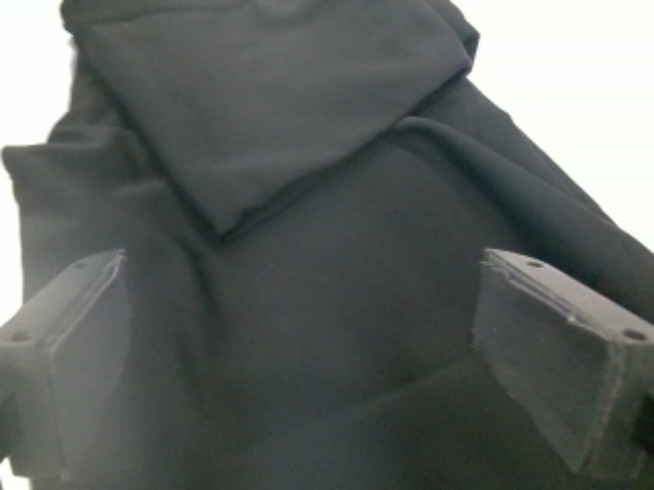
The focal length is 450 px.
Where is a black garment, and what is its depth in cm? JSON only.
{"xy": [281, 150], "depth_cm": 17.1}
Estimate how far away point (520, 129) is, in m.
0.168
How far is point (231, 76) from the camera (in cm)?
19.6
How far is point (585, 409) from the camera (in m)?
0.064
